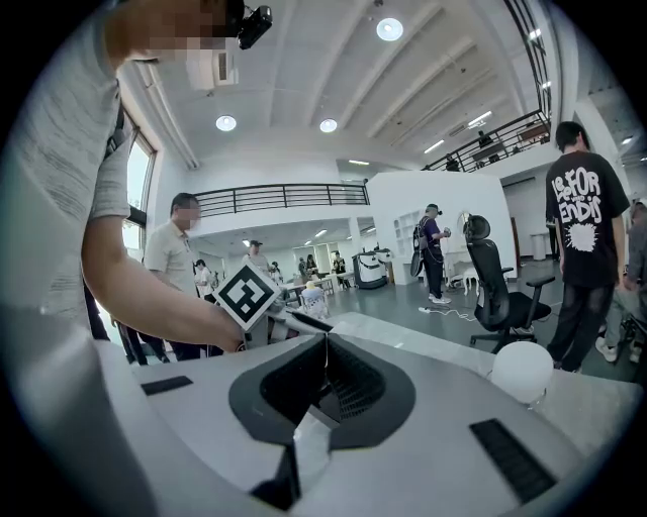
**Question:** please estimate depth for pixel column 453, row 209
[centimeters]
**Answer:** The camera is 280.4 centimeters from pixel column 453, row 209.

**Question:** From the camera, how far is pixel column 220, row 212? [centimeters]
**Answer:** Approximately 385.5 centimeters.

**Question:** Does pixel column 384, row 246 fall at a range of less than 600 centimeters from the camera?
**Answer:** Yep.

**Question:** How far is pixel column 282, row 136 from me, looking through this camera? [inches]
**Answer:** 174.0 inches, roughly.

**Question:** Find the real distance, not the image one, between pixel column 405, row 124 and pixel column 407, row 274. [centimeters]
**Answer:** approx 620.0 centimeters

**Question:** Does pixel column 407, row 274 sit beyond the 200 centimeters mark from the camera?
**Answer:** Yep.

